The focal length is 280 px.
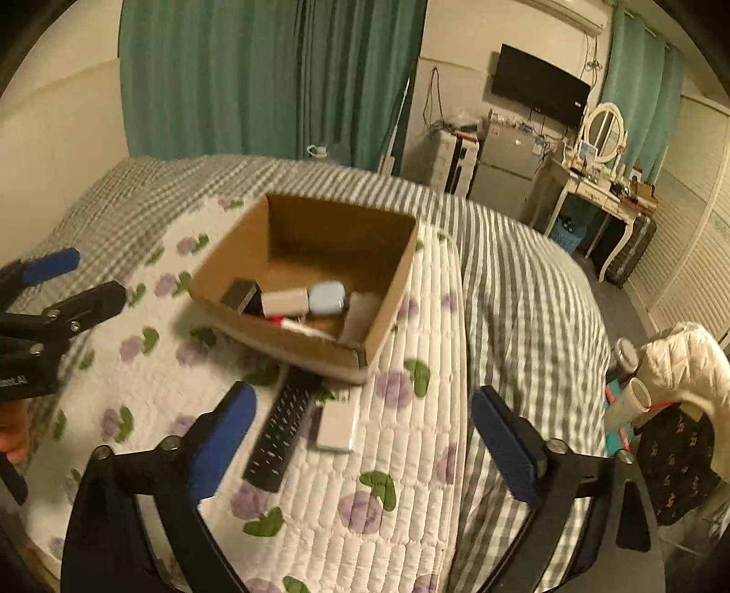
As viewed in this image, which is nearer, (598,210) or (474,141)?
(474,141)

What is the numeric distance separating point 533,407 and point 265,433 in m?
0.293

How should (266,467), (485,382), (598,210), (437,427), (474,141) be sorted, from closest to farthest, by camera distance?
1. (266,467)
2. (437,427)
3. (485,382)
4. (474,141)
5. (598,210)

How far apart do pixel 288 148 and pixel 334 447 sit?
2.353m

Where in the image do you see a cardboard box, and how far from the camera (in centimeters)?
(292,340), 25.1 centimeters

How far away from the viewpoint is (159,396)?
266 millimetres

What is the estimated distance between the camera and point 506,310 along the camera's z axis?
359 millimetres

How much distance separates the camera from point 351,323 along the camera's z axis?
13.04 inches

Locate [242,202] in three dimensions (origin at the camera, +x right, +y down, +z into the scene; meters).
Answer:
(-0.253, -0.215, 0.516)

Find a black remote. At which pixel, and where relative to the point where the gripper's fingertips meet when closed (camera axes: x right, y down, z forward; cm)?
(281,434), offset (-9.1, 10.0, 14.0)

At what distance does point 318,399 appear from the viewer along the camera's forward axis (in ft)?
1.006

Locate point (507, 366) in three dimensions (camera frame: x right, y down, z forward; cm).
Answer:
(16.9, 7.3, 30.1)

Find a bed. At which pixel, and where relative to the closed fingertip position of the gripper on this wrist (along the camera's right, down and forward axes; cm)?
(525, 283), offset (24.5, -7.1, 25.5)

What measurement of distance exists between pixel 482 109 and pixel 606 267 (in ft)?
5.092

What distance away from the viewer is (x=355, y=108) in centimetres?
183.7

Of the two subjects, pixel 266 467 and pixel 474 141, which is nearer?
pixel 266 467

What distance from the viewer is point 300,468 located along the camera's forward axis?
25.3cm

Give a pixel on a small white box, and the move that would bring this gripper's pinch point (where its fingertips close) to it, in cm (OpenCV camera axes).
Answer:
(338, 424), offset (-2.9, 8.5, 14.1)

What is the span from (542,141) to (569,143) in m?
0.448

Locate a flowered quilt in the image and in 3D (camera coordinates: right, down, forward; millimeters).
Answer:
(402,456), at (38, 154, 258)

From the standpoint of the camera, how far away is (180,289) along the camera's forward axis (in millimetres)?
369

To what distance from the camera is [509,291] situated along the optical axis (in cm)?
38.5
